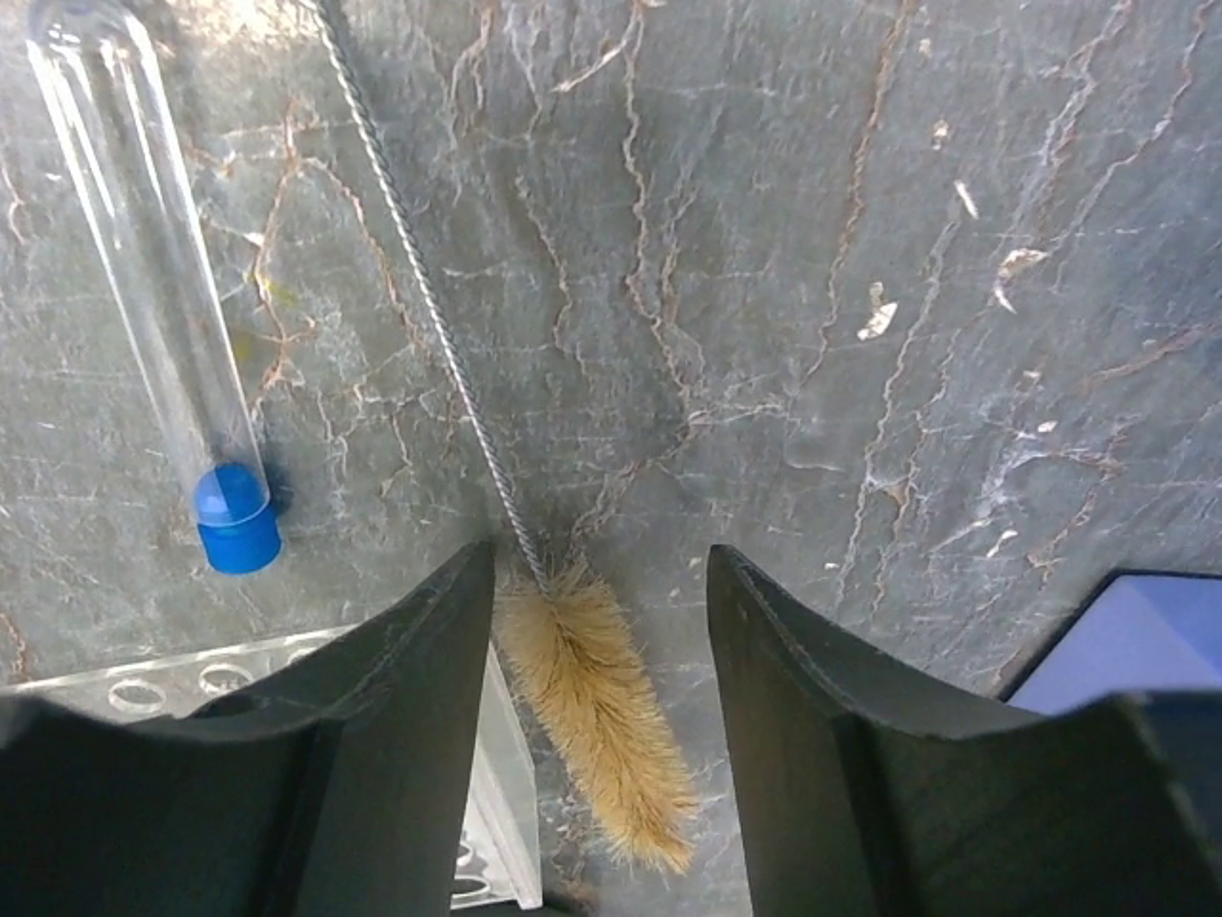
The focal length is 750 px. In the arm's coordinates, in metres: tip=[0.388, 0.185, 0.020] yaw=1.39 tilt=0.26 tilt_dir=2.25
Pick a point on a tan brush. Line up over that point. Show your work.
Tan brush: pixel (562, 629)
Spot straight below the gripper: (591, 538)
Offset right in the picture: about -0.007 m
Offset up in the picture: about -0.026 m
Picture right, in the arm's axes = (cos(yaw), sin(yaw)) = (cos(1.39), sin(1.39)) = (0.180, 0.984)
Picture up, in the arm's axes = (-sin(yaw), cos(yaw)) = (-0.984, 0.180)
Move = offset right * picture right + offset up * picture up = -0.007 * (0.180, 0.984) + (-0.026) * (-0.984, 0.180) = (0.024, -0.012) m
Target = tip + move = (0.388, 0.185) + (0.024, -0.012) = (0.412, 0.173) m
Length of the move = sqrt(0.024^2 + (-0.012)^2) = 0.027 m
Lined up to begin with (within 0.02 m)? 0.027 >= 0.02, so no
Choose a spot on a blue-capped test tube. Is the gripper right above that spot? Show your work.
Blue-capped test tube: pixel (90, 48)
Spot straight below the gripper: (591, 538)
Offset right in the picture: about -0.061 m
Offset up in the picture: about 0.093 m
Picture right, in the arm's axes = (cos(yaw), sin(yaw)) = (cos(1.39), sin(1.39)) = (0.180, 0.984)
Picture up, in the arm's axes = (-sin(yaw), cos(yaw)) = (-0.984, 0.180)
Move = offset right * picture right + offset up * picture up = -0.061 * (0.180, 0.984) + 0.093 * (-0.984, 0.180) = (-0.102, -0.043) m
Target = tip + move = (0.388, 0.185) + (-0.102, -0.043) = (0.286, 0.142) m
Length of the move = sqrt((-0.102)^2 + (-0.043)^2) = 0.111 m
Lined up (within 0.02 m)? 0.111 >= 0.02, so no
